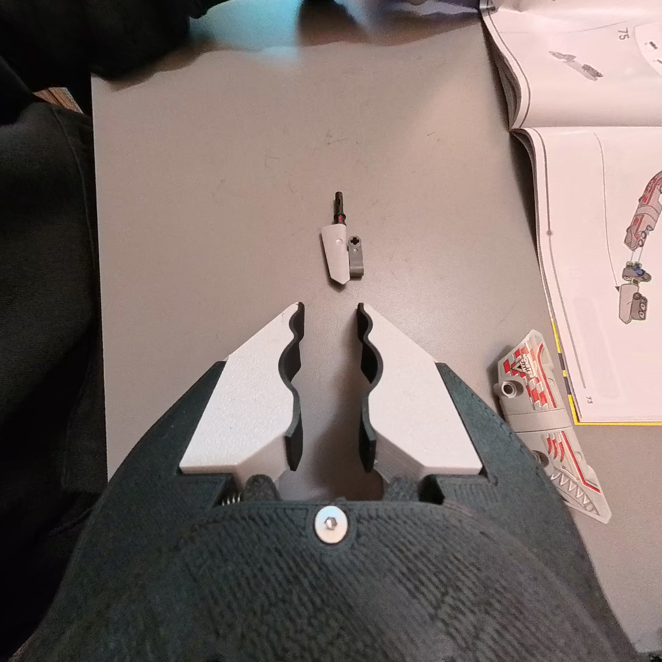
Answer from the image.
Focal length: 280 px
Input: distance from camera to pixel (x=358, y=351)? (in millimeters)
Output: approximately 150 mm
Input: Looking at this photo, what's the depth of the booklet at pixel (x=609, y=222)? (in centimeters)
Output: approximately 15.9 cm
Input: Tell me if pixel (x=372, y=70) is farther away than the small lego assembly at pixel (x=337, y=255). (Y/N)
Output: Y
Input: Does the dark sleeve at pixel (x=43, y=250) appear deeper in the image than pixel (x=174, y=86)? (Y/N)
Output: N
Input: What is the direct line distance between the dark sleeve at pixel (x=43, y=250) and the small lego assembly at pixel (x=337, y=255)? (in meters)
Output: approximately 0.157 m
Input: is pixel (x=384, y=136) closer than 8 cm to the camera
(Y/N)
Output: N
